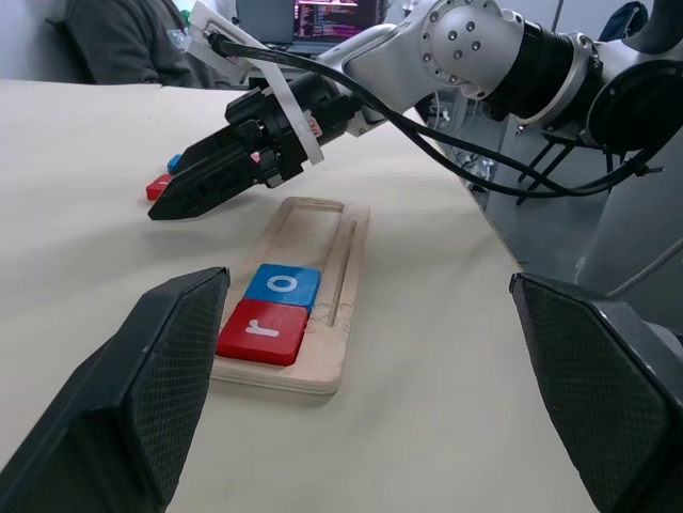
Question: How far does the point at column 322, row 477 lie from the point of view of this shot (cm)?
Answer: 13.0 cm.

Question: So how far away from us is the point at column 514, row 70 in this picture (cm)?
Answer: 26.2 cm.

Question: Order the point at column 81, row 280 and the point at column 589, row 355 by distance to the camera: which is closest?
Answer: The point at column 589, row 355.

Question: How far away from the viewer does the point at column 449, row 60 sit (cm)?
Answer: 25.5 cm.

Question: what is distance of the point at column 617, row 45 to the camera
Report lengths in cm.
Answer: 26.4 cm.

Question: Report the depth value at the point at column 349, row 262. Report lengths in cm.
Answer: 23.4 cm.

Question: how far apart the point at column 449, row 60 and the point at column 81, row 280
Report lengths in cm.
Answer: 24.4 cm.

